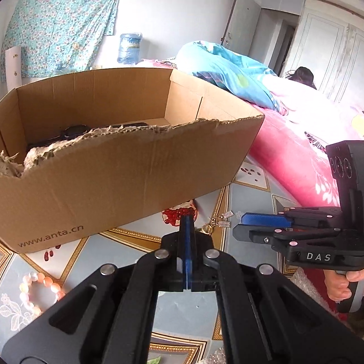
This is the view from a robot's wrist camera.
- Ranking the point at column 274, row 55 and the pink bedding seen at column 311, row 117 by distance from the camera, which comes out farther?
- the point at column 274, row 55
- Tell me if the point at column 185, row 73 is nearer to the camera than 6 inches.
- no
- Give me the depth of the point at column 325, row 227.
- 5.4 inches
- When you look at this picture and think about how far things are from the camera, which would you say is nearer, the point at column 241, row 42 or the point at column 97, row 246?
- the point at column 97, row 246
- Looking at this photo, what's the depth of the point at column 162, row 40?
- 63.7 inches
